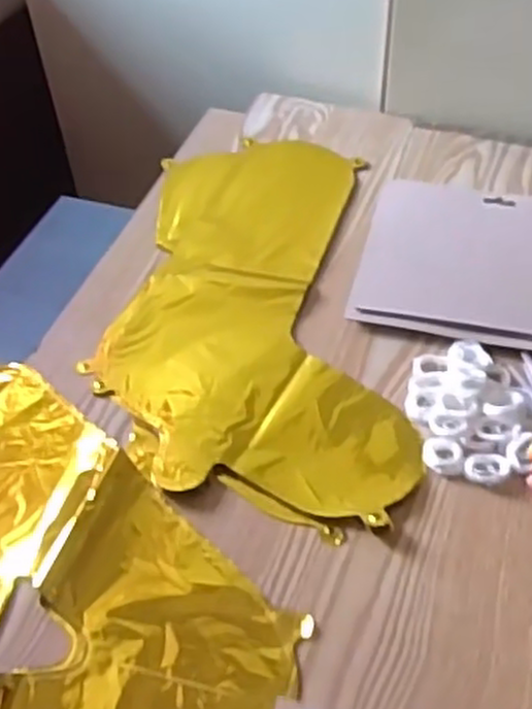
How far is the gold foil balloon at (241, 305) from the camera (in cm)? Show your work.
Endpoints: (285, 140), (287, 523)
Real size ≈ 31.2 cm
Apparent size = √((287 - 285)² + (523 - 140)²) = 383 px
Focal length ≈ 780 px
Distance = focal length × real size / apparent size = 780 × 31.2 / 383 = 63.5 cm
